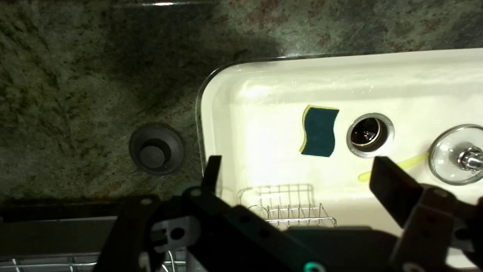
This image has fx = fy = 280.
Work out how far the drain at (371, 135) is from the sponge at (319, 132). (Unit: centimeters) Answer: I get 13.0 cm.
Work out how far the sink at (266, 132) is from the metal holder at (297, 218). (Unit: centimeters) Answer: I get 23.1 cm.
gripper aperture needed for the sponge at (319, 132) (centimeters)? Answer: Approximately 7.1 cm.
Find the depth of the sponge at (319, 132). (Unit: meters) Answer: It's about 0.648 m away.
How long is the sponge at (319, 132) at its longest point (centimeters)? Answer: I'd guess 12.0 cm.
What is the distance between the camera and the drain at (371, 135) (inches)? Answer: 26.2 in, roughly.
